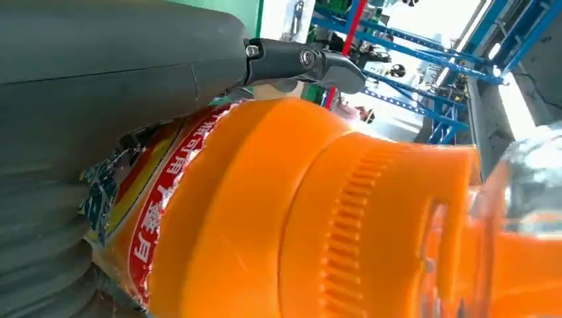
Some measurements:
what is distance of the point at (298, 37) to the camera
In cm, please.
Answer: 122 centimetres
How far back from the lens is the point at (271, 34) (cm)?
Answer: 92 centimetres
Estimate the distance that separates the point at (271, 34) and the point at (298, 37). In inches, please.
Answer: 13 inches
